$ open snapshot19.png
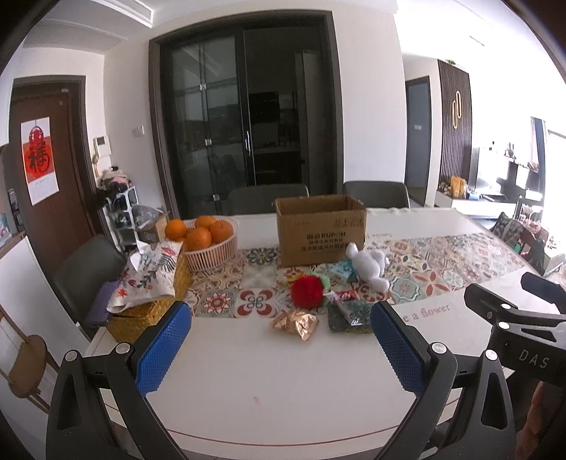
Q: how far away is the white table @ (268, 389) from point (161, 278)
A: Just about 0.266 m.
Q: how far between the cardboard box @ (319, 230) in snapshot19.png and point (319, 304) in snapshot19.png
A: Roughly 0.187 m.
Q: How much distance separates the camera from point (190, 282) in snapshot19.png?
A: I'd say 0.554 m.
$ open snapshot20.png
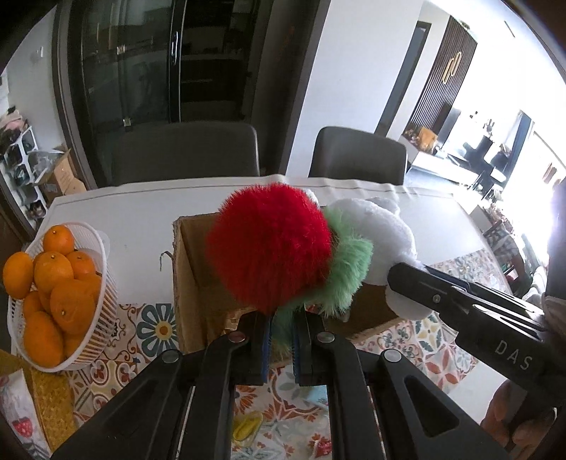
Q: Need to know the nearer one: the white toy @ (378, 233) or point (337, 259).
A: Point (337, 259) is nearer.
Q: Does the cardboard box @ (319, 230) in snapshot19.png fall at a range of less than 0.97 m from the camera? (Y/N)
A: Y.
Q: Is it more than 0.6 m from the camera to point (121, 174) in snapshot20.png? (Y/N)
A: N.
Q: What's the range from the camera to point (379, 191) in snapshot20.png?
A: I'd estimate 0.572 m.
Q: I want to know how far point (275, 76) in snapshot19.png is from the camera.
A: Around 1.612 m.
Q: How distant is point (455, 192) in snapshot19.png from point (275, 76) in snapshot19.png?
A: The distance is about 2.573 m.
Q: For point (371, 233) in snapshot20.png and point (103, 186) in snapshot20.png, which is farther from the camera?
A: Point (103, 186) in snapshot20.png, I'd say.
